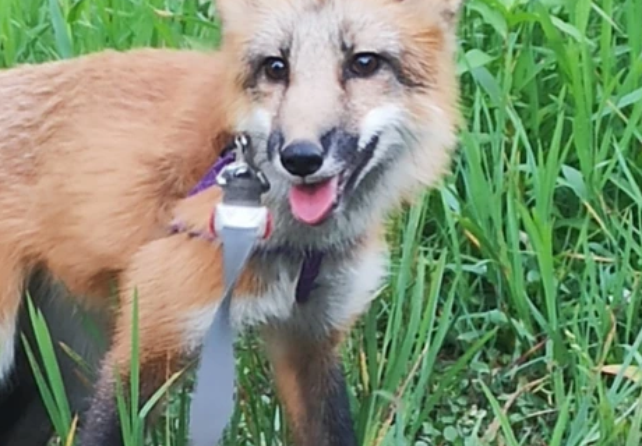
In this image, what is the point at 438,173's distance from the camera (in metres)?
3.43

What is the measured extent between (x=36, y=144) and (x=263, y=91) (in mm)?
762

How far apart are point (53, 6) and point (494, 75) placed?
1257 millimetres

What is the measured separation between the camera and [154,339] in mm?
3214

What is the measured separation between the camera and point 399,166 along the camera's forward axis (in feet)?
11.0

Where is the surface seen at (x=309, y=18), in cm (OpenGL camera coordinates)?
(-2, 42, -321)

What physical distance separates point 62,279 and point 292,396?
608mm

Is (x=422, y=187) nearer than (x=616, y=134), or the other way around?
(x=422, y=187)

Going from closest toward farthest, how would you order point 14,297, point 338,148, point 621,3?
point 338,148 < point 14,297 < point 621,3

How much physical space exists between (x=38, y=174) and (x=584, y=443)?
54.7 inches

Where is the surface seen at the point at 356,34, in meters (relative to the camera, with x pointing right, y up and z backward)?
(0.07, 0.39, -3.19)

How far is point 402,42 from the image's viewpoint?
325cm

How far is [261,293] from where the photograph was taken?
3.29m

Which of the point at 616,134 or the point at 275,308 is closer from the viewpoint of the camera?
the point at 275,308

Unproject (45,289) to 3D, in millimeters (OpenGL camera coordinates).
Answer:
(-670, -161, -3751)

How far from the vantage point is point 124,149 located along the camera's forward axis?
3.51 metres

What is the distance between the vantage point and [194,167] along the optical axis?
11.1 feet

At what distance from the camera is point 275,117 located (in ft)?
10.1

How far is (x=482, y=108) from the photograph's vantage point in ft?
13.9

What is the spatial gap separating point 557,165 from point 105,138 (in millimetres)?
1171

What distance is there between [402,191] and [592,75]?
1013 mm

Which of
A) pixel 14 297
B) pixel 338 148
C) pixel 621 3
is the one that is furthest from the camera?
pixel 621 3
